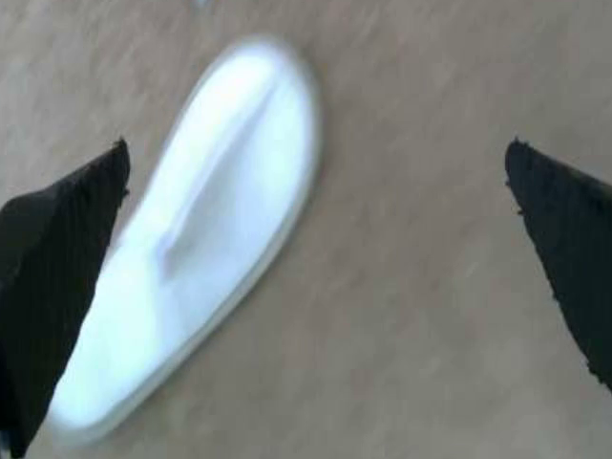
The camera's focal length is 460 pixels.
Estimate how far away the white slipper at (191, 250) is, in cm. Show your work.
Physical size ≈ 9.8 cm
Edge pixels: (131, 219), (254, 283)
Apparent size = √((254 − 131)² + (283 − 219)²) = 139 px
Distance from the camera = focal length × physical size ÷ apparent size = 460 × 9.8 ÷ 139 = 32.4 cm
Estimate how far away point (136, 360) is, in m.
0.310
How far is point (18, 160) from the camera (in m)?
0.402
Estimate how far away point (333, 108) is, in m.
0.303
